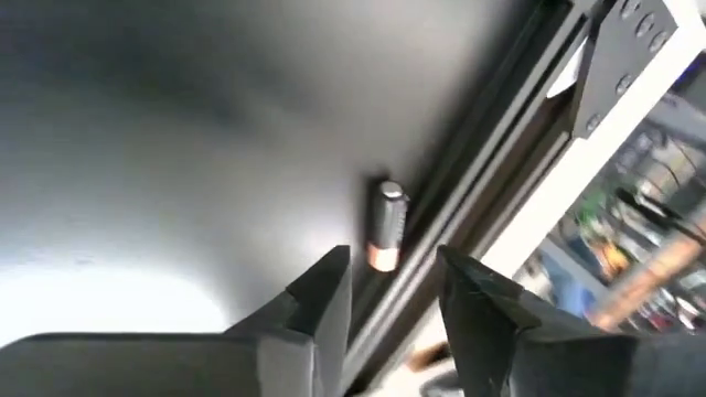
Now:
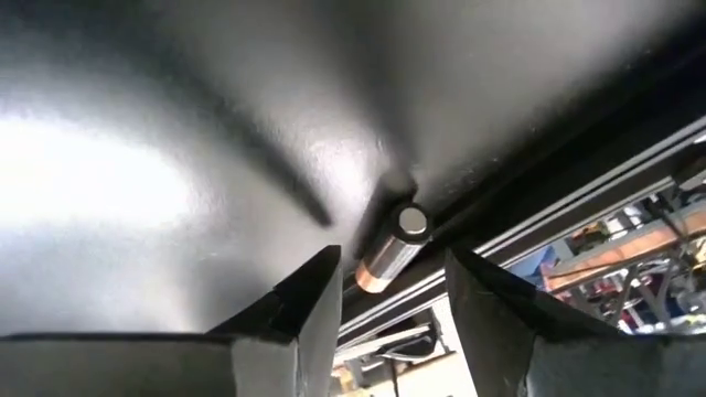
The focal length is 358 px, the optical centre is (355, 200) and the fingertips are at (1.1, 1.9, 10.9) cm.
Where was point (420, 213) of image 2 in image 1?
[395, 183]
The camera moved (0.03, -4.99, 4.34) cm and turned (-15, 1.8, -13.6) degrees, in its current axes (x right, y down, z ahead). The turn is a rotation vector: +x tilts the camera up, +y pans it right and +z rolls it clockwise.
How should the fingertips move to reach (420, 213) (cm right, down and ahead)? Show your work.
In image 1: (395, 183)
Lens distortion: small
Corrected for the turn = (395, 183) rotated by (15, -1.8, 13.6) degrees = (400, 96)
Parallax in y = 96 − 213 = -117 px
Pixels from centre = 96 − 200 = -104 px
Depth = (focal length × move down − pixels from centre × move ahead) / parallax = (358 × (-4.99) − (-104) × 4.34) / (-117) = (-1786.42 − (-451.36)) / (-117) = -1335.06 / (-117) = 11.4 cm
Right of the camera = (x − centre x) × depth / focal length = (420 − 355) × 11.4 / 358 = 2.1 cm
Down from the camera = (y − centre y) × depth / focal length = (213 − 200) × 11.4 / 358 = 0.4 cm
From the fingertips = (right, down, depth) − fingertips = (2.1, 0.4, 11.4) − (1.1, 1.9, 10.9) = (1.0, -1.5, 0.5) cm
Between the fingers? maybe
